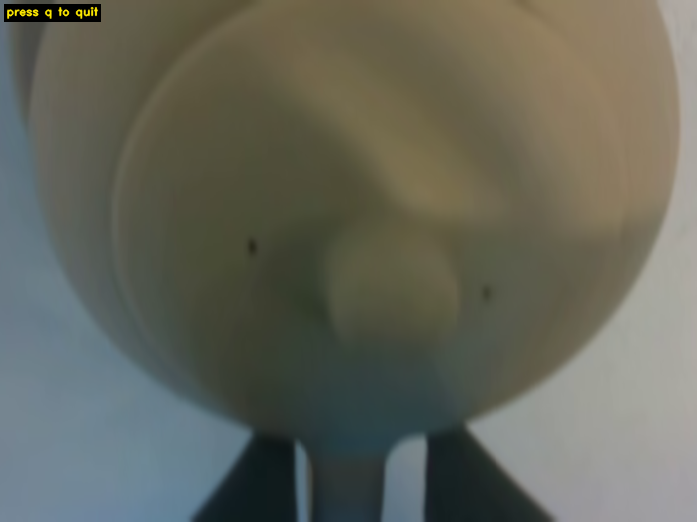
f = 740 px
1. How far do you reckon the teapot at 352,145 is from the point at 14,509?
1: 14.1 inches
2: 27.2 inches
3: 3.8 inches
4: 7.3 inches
4
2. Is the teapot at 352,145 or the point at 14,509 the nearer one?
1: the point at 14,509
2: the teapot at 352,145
2
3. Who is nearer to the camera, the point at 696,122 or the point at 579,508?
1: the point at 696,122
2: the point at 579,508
1
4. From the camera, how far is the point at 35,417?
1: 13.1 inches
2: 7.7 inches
2
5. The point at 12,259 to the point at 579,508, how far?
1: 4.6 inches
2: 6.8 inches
2
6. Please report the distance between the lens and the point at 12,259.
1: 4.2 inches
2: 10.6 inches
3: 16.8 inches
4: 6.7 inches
4
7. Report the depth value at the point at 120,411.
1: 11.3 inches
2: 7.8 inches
2
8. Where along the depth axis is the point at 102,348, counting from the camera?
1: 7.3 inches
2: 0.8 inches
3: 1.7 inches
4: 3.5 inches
1
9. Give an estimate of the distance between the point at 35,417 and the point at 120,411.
0.9 inches
